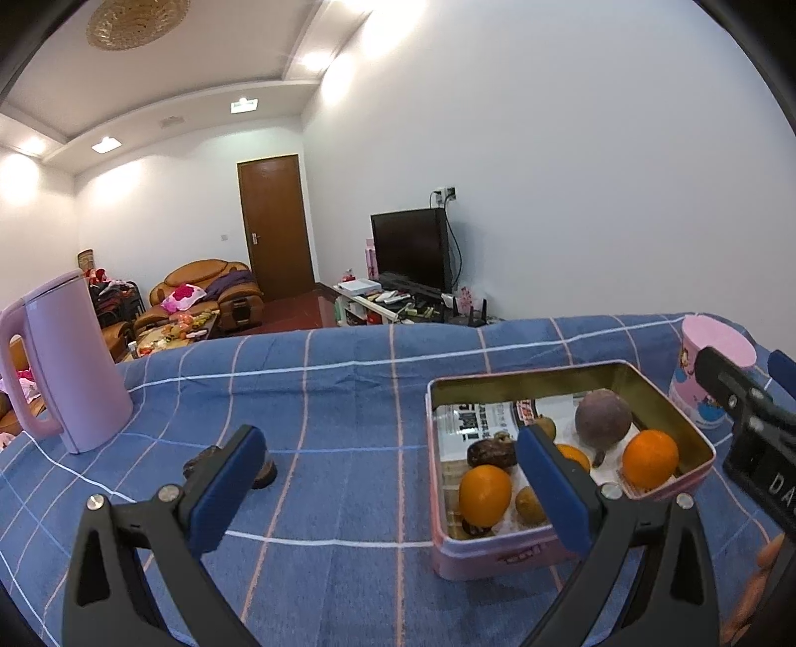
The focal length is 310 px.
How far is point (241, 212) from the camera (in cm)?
356.1
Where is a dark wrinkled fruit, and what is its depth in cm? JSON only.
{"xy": [496, 452], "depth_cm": 18.2}
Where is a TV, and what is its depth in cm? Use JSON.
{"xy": [410, 241], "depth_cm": 168.4}
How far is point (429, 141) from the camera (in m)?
1.491
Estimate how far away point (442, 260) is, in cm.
149.1
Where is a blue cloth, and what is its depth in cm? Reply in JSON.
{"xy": [322, 558], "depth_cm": 14.9}
